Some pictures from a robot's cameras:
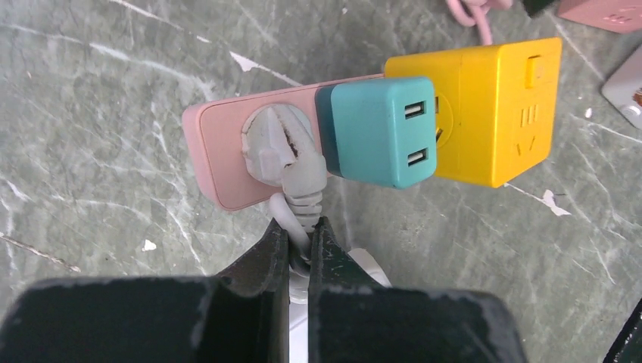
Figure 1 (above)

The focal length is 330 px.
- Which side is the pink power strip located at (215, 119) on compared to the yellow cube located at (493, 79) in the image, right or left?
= left
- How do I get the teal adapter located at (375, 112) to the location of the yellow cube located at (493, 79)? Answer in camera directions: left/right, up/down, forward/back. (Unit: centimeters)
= right: 4.8, up: 1.5, forward: 0.6
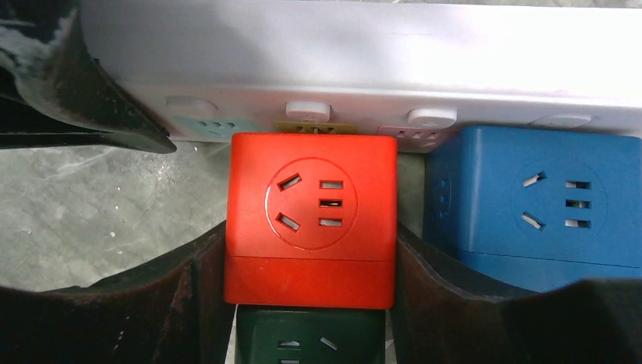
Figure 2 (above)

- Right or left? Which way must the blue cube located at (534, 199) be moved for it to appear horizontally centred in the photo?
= left
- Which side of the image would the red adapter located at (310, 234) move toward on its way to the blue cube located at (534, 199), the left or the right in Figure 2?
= right
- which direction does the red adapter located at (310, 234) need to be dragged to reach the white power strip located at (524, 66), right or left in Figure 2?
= right
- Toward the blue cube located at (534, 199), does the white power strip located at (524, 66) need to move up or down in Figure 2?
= down
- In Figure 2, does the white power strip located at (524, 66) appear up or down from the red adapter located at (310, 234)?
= up
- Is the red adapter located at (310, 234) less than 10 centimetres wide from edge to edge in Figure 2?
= yes
